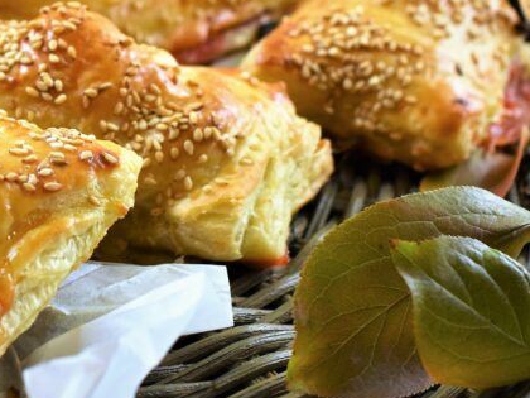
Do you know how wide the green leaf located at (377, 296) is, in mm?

Somewhere near 33 millimetres.

